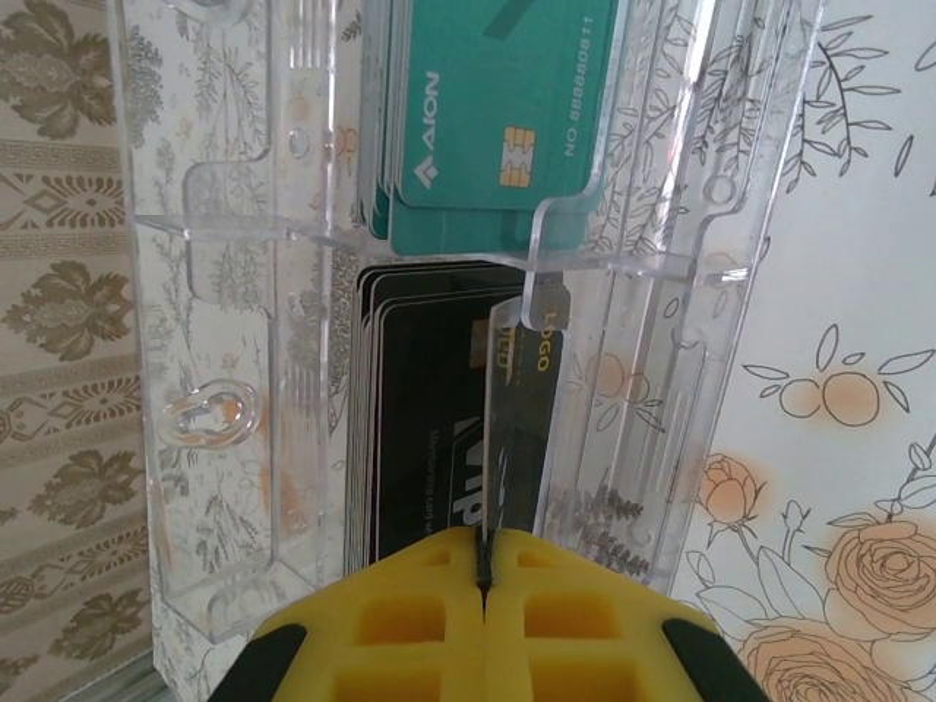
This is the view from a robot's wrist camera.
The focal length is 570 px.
Looking through the gripper camera, what's the vertical distance between the gripper's aim line and the dark card near column 505, row 424? In m, please. Answer in a sentence.
To line the gripper up with the dark card near column 505, row 424 in its own frame, it must move 0.016 m up.

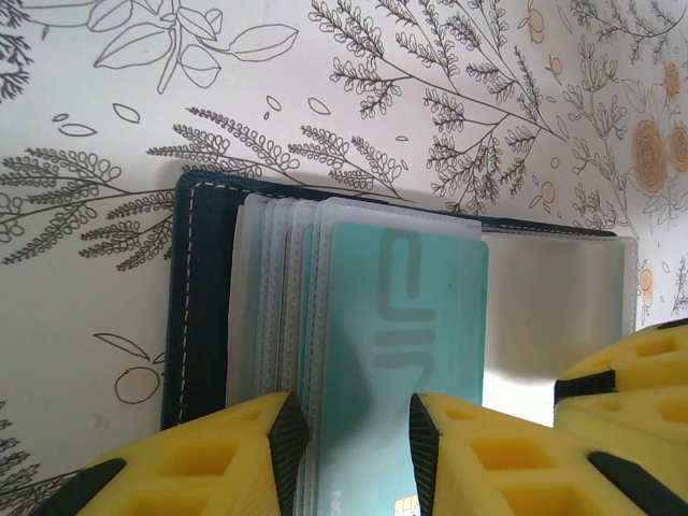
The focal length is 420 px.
Looking through the gripper camera, what's the vertical distance between the gripper's aim line and the teal credit card near column 398, row 312? In m, please. Answer in a sentence.
To line the gripper up with the teal credit card near column 398, row 312 in its own frame, it must move 0.013 m up.

